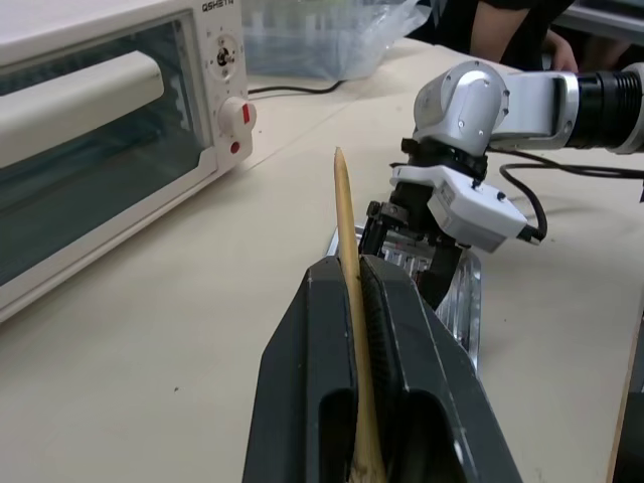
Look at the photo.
### At what distance from the camera does pixel (429, 277) appear? Roughly is fine. Reply in plain English.
Pixel (429, 277) sits about 295 mm away.

### Camera-wise, pixel (330, 295) or pixel (375, 77), which is closer? Reply in plain English.
The nearer one is pixel (330, 295).

### How far does pixel (429, 277) sit from pixel (330, 295)? Roughly is fine. Reply in plain English.
Somewhere around 235 mm.

### Pixel (190, 64) to pixel (375, 77), how far? Roughly is fine. Reply in plain English.
The distance is about 414 mm.

### Figure out whether pixel (348, 277) or pixel (190, 64) is nearer the camera. Reply in plain English.
I'd say pixel (348, 277).

